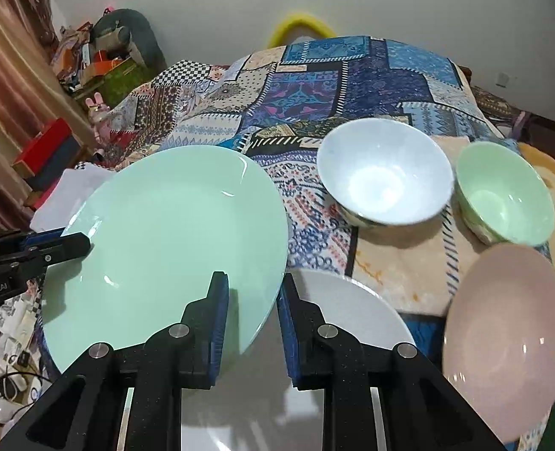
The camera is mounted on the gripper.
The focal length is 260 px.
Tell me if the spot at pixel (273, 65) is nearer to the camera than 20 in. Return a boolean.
false
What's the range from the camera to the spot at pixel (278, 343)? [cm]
19.8 cm
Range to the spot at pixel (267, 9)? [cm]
106.8 cm
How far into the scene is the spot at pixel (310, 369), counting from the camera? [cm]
6.9 cm
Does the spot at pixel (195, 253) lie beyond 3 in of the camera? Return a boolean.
true
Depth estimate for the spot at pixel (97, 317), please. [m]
0.133 m
